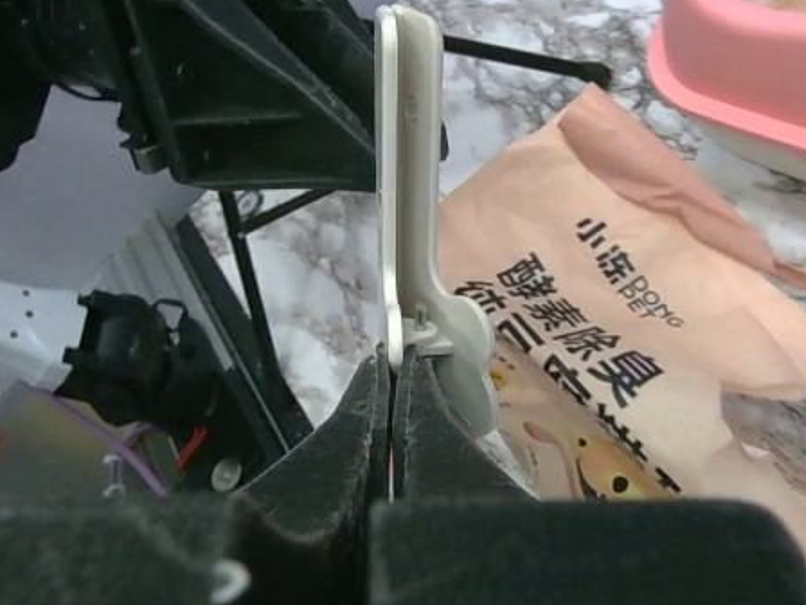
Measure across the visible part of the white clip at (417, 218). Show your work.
Physical size ≈ 8.6 cm
Edges: (381, 8), (449, 400)
Apparent size = √((449 − 381)² + (400 − 8)²) = 398 px
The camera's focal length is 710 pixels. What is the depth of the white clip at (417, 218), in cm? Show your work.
Distance = focal length × physical size / apparent size = 710 × 8.6 / 398 = 15.3 cm
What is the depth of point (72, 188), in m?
0.78
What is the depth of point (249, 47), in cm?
21.2
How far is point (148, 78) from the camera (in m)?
0.23
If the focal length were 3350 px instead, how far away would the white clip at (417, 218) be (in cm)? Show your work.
Distance = focal length × physical size / apparent size = 3350 × 8.6 / 398 = 72.4 cm
